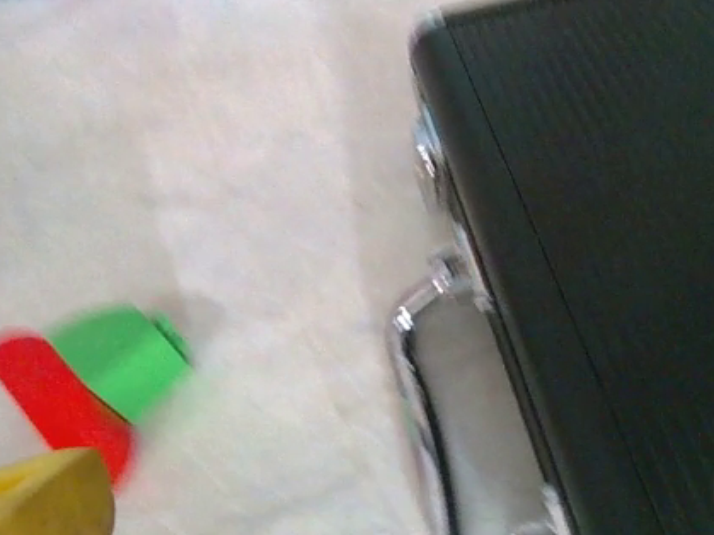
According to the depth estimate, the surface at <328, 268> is 11.0 inches from the camera.
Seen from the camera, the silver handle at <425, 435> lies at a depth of 8.9 inches.
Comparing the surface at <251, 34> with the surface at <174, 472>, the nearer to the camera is the surface at <174, 472>.
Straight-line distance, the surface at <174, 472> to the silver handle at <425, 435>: 3.5 inches.
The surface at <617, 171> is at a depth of 7.8 inches.
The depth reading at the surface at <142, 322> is 9.5 inches.
